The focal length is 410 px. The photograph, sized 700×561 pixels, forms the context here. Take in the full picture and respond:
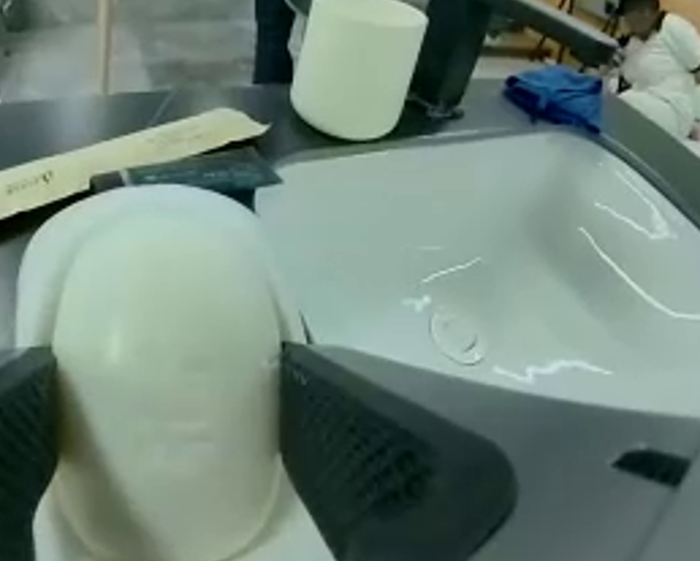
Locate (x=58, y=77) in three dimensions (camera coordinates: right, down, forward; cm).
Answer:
(-152.3, -106.5, 163.8)

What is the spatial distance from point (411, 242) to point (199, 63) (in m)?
2.391

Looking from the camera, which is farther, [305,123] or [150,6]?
[150,6]

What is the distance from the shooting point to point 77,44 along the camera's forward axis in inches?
74.04

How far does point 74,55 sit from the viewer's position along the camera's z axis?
1806mm

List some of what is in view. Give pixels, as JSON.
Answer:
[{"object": "soap", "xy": [164, 361]}]

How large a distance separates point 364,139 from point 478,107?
17.9 centimetres

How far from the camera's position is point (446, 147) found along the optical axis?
361 millimetres

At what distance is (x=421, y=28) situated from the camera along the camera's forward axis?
10.81 inches

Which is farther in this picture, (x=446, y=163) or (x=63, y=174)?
(x=446, y=163)

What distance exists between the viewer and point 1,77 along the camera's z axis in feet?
4.795

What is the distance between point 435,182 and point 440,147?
54 mm

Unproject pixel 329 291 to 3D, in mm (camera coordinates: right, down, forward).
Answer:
(-10, 6, 229)

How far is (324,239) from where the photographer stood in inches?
9.87

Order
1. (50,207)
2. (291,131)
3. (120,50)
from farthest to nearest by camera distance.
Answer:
(120,50) > (291,131) > (50,207)

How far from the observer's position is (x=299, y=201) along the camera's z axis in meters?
0.264

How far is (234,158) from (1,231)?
15.0 cm

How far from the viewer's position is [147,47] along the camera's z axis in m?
2.036
